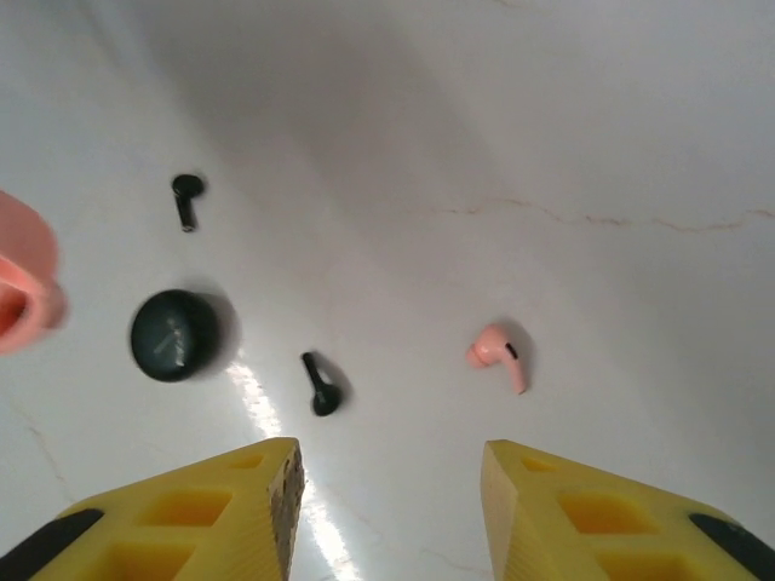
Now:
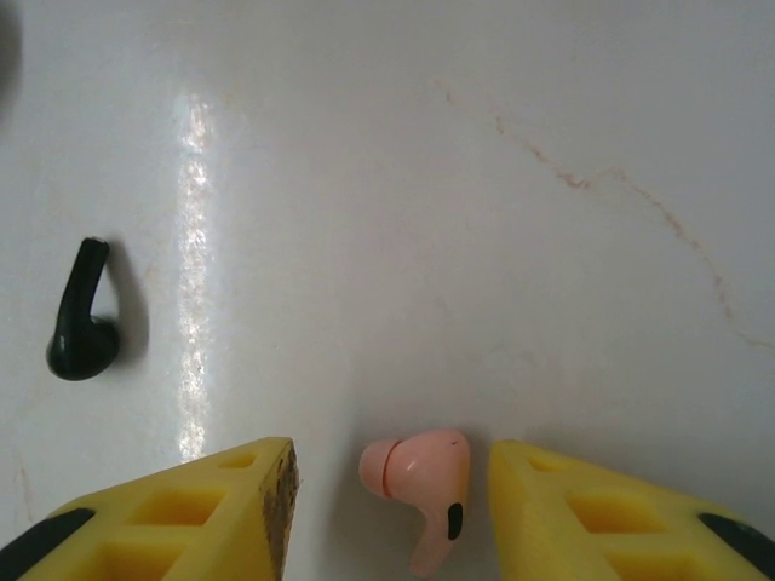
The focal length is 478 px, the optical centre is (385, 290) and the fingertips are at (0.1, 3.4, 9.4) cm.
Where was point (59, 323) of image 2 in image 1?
[314, 388]
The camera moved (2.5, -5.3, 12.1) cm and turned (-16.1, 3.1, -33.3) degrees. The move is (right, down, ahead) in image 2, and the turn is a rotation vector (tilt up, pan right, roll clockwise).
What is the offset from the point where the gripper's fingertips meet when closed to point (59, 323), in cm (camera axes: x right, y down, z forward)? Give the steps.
Match in image 1: (314, 388)
Lens distortion: small
Corrected for the turn = (314, 388) rotated by (16.1, -3.1, 33.3) degrees = (285, 197)
Parallax in x = 285 − 59 = 226 px
Pixels from centre = 285 − 385 = -100 px
Depth = (focal length × move right − pixels from centre × move ahead) ÷ parallax = (478 × 2.5 − (-100) × 12.1) ÷ 226 = (1195 − (-1210)) ÷ 226 = 2405 ÷ 226 = 10.6 cm
Right of the camera = (x − centre x) × depth ÷ focal length = (59 − 385) × 10.6 ÷ 478 = -7.2 cm
Down from the camera = (y − centre y) × depth ÷ focal length = (323 − 290) × 10.6 ÷ 478 = 0.7 cm
Offset = (right, down, depth) − fingertips = (-7.2, 0.7, 10.6) − (0.1, 3.4, 9.4) = (-7.3, -2.7, 1.2) cm
Between the fingers? no
